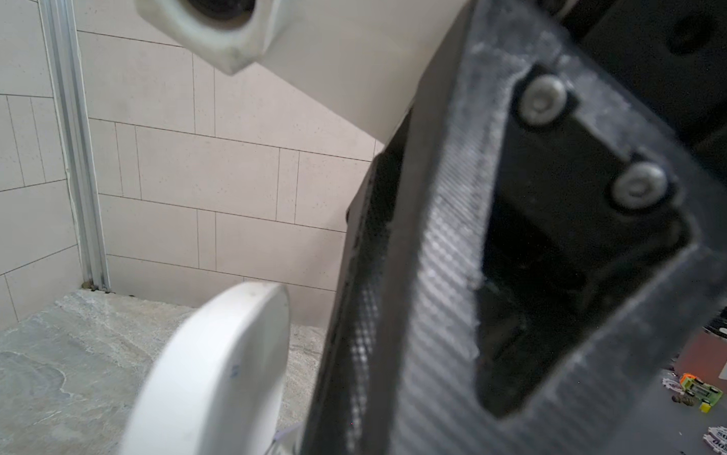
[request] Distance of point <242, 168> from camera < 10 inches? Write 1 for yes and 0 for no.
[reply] 0
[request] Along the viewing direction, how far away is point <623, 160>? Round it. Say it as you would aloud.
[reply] Two inches.
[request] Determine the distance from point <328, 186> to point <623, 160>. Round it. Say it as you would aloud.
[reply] Twenty-four inches.
